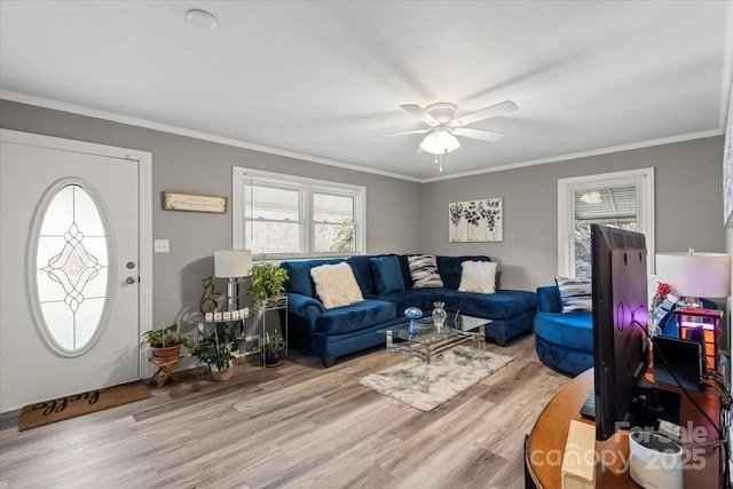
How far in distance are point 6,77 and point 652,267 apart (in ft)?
19.5

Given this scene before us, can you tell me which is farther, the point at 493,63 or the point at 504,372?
the point at 504,372

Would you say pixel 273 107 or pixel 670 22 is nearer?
pixel 670 22

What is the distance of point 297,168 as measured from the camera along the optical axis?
14.8 feet

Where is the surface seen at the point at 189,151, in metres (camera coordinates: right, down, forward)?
(-1.80, -0.94, 3.58)

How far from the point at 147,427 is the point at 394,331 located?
6.84 feet

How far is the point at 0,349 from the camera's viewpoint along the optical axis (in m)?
2.65

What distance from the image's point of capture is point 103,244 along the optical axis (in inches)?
122

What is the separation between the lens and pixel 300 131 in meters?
3.56

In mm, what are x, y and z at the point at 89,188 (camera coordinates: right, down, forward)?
(-2370, -481, 3018)

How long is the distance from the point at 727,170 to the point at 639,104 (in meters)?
0.88

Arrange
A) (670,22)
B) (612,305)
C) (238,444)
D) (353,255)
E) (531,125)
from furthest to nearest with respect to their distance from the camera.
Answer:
(353,255) → (531,125) → (238,444) → (670,22) → (612,305)

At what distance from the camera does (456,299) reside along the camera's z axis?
15.0 feet

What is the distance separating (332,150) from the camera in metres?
4.31

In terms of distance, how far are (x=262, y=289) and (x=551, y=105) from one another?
3.11 m

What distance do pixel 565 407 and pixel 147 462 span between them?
88.0 inches

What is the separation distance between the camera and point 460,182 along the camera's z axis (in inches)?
223

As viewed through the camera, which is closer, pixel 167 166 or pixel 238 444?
pixel 238 444

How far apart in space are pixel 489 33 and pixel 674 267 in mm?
1710

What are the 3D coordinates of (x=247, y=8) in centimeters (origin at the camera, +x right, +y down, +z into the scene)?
(-58, -115, 172)

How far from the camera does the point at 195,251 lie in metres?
3.61

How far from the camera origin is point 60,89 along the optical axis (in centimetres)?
260

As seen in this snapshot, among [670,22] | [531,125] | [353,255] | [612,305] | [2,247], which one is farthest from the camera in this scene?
[353,255]
